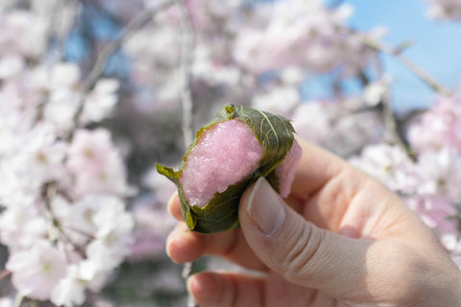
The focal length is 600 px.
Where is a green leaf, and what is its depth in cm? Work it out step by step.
Position in the image: (231, 196)
Opposite edges: (189, 228), (278, 115)
Apparent size = √((278 - 189)² + (228 - 115)²) = 144 px
Real size ≈ 5.8 cm
Distance = focal length · real size / apparent size = 600 · 5.8 / 144 = 24.2 cm
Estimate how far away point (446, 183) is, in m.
0.378
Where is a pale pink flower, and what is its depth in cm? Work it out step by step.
Position in the image: (388, 167)
Opposite edges: (362, 153), (418, 183)
Apparent size = √((418 - 362)² + (183 - 153)²) = 64 px
Real size ≈ 4.2 cm
Distance = focal length · real size / apparent size = 600 · 4.2 / 64 = 39.4 cm
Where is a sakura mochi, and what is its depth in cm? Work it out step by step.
Position in the image: (233, 164)
Opposite edges: (181, 210), (285, 118)
Apparent size = √((285 - 181)² + (210 - 118)²) = 139 px
Real size ≈ 5.6 cm
Distance = focal length · real size / apparent size = 600 · 5.6 / 139 = 24.2 cm
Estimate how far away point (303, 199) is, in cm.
35.3
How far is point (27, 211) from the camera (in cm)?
35.6
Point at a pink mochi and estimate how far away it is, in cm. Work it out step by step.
Position in the image: (229, 162)
Opposite edges: (181, 171), (301, 149)
Apparent size = √((301 - 181)² + (171 - 149)²) = 122 px
Real size ≈ 4.8 cm
Distance = focal length · real size / apparent size = 600 · 4.8 / 122 = 23.6 cm
